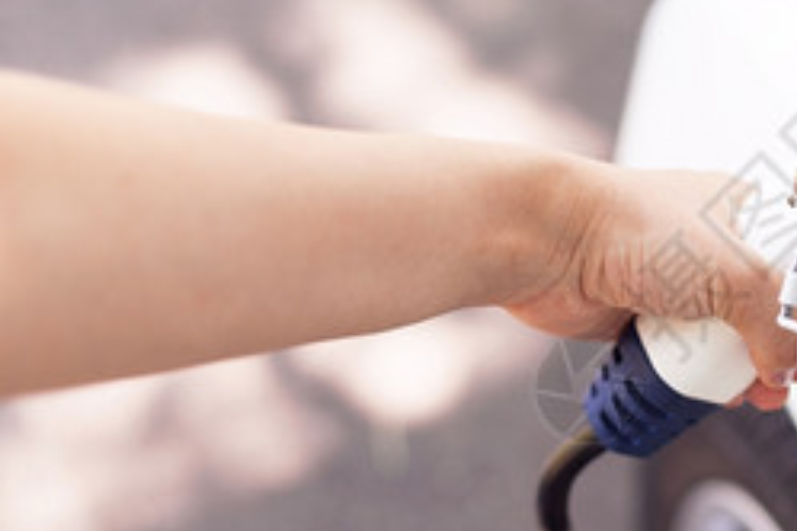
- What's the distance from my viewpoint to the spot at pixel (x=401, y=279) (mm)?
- 1112 mm, roughly.
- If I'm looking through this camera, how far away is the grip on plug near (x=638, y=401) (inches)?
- That's 48.8 in.
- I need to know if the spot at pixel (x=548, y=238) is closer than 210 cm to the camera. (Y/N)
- Y
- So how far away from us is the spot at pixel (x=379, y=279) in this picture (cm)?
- 110.0 cm from the camera.
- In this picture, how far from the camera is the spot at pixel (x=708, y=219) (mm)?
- Its depth is about 1169 mm.
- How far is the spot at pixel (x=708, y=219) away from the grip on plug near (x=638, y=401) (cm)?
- Best guess: 11.7 cm.
